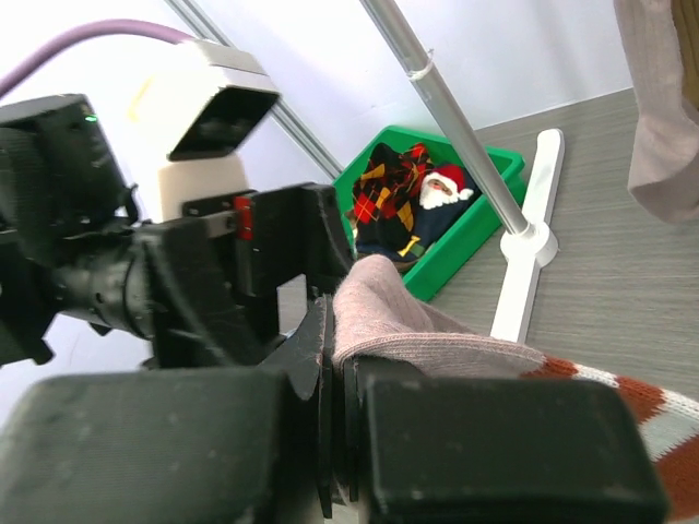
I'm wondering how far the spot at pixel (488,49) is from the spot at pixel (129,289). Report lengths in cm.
Roughly 59.6 cm.

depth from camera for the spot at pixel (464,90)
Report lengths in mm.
Roughly 677 mm.

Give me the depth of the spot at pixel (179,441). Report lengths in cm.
Roughly 3.1 cm.

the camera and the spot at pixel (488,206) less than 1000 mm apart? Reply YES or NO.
YES.

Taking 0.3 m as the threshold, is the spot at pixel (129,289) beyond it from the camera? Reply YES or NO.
NO.

